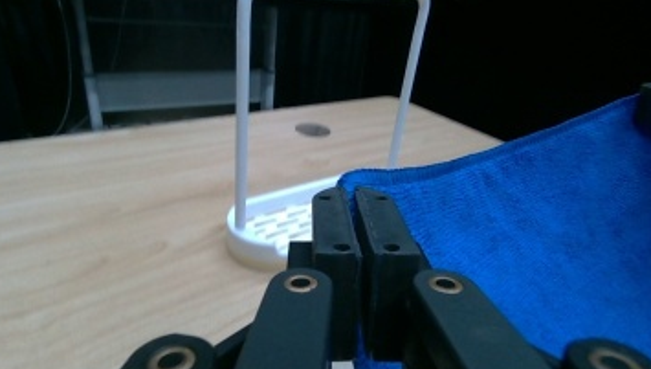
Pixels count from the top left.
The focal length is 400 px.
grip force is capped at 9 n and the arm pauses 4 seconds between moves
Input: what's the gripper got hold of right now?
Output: the corner of a blue cloth
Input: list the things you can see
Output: blue cloth, white rack, wooden table, black gripper, metal frame
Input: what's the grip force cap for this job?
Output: 9 n
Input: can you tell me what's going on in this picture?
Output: a black gripper is pinching the corner of a blue cloth over a light wooden table, with a white rack standing behind it.
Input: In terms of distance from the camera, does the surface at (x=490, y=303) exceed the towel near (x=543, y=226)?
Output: no
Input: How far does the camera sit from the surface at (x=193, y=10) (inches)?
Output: about 73.1 inches
